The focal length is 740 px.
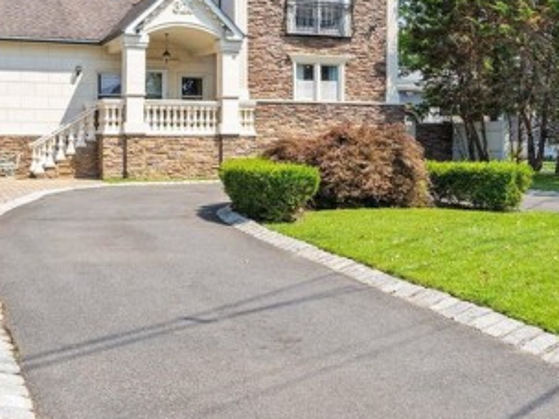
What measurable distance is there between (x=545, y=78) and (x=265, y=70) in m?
9.42

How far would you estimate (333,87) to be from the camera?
25.4 metres

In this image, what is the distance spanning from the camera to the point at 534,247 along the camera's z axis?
10.1 m

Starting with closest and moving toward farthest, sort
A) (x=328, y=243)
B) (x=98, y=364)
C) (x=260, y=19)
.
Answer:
(x=98, y=364), (x=328, y=243), (x=260, y=19)

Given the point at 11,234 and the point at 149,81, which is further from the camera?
the point at 149,81

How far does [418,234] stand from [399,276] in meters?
2.37

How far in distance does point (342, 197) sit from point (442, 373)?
820 cm

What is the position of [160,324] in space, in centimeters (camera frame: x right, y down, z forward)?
(-107, 100, 692)

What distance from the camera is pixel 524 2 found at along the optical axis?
2399 centimetres

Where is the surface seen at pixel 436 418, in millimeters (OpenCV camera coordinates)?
(1003, 1301, 4991)

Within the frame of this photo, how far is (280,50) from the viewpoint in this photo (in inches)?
962

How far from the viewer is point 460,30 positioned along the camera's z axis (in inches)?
977

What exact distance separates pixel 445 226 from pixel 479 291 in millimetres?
3851

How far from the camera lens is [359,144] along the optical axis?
45.9 feet

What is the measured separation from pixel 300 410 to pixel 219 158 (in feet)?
57.2

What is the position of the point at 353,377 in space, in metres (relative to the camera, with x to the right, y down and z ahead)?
(0.55, 1.20, 5.70)

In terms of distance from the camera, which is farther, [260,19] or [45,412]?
[260,19]

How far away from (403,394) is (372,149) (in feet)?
29.3

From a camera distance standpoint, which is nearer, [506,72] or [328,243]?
[328,243]

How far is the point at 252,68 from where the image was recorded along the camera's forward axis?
79.1 feet

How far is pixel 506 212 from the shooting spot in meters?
14.1

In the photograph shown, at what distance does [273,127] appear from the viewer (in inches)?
931

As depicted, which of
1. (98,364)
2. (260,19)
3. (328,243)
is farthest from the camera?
(260,19)
